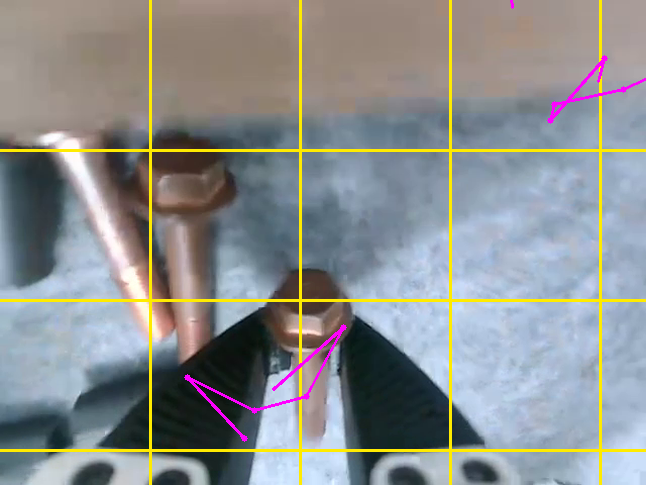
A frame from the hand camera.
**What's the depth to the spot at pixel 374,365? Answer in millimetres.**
around 104 millimeters

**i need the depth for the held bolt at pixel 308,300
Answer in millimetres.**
around 105 millimeters

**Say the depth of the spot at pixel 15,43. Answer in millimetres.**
around 78 millimeters

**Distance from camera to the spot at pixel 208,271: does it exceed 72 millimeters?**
yes

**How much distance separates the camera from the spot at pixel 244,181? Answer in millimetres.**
around 103 millimeters

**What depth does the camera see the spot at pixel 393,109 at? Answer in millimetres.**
around 95 millimeters

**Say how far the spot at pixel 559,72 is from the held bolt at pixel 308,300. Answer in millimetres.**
around 72 millimeters

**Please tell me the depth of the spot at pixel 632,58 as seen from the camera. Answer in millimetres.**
around 94 millimeters

